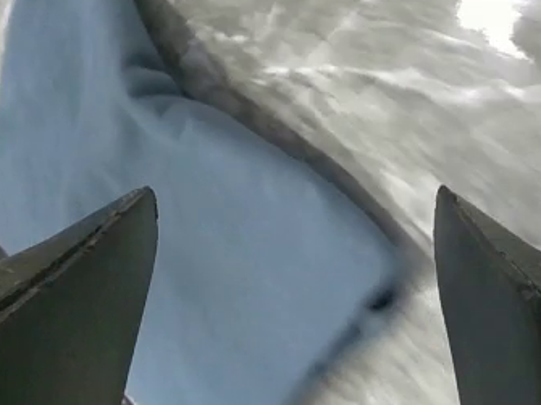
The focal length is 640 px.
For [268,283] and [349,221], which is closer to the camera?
[349,221]

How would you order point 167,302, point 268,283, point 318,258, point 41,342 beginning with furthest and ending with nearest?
point 167,302, point 268,283, point 318,258, point 41,342

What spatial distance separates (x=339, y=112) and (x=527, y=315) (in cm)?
17.1

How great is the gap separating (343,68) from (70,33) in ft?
0.477

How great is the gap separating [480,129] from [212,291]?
0.152 metres

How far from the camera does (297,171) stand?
244 mm

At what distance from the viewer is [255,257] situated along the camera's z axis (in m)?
0.275

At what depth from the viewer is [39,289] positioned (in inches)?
3.68

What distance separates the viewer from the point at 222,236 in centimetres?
28.5

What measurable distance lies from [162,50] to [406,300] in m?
0.163

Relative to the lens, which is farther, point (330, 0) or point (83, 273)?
point (330, 0)

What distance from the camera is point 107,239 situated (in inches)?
4.71

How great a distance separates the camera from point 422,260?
0.809 ft

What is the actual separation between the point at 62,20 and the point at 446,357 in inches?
9.18

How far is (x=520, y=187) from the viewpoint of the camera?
0.206 meters

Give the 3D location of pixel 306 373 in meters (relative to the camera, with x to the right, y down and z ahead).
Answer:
(0.016, 0.072, 0.279)

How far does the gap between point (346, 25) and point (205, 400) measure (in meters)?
0.207

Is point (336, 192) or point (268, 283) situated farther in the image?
point (268, 283)

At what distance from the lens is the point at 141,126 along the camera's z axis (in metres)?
0.280

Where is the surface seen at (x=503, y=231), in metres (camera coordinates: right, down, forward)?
(0.043, 0.005, 0.115)

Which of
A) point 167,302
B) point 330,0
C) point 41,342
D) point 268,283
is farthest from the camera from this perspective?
point 167,302

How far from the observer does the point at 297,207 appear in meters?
0.247

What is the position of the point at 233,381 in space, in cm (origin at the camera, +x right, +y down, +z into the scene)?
(-1.7, 8.5, 31.6)
